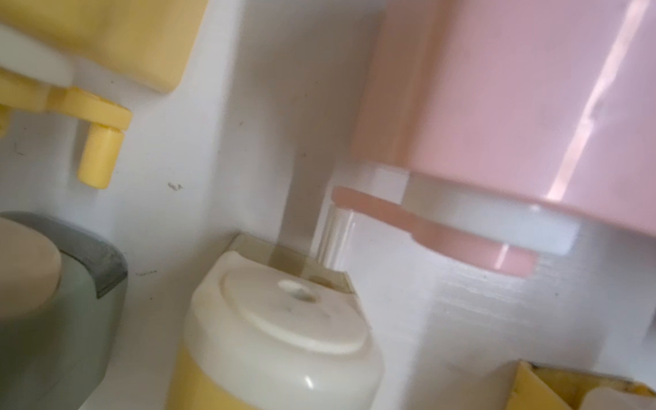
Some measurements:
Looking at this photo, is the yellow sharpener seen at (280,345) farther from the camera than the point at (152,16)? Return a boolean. False
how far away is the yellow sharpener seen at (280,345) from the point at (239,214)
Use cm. Approx. 8.3 cm.
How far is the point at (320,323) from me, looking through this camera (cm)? Approx. 8.1 cm.
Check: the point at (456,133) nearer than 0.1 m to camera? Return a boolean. True
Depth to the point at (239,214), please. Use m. Approx. 0.146 m.
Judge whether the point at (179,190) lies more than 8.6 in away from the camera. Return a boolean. False
